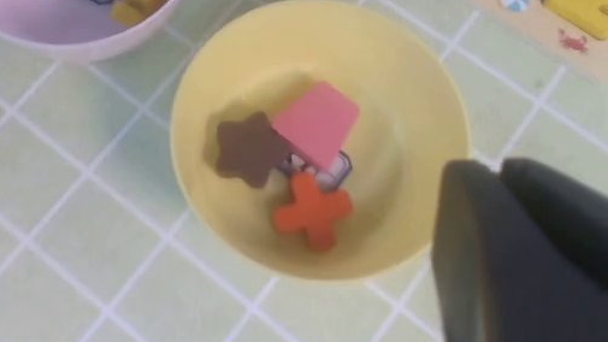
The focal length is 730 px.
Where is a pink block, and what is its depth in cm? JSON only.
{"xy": [317, 121], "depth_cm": 32.9}
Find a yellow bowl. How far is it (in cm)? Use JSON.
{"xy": [283, 47], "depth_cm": 33.8}
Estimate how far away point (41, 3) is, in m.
0.364
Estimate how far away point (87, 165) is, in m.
0.338
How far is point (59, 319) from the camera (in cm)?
31.3
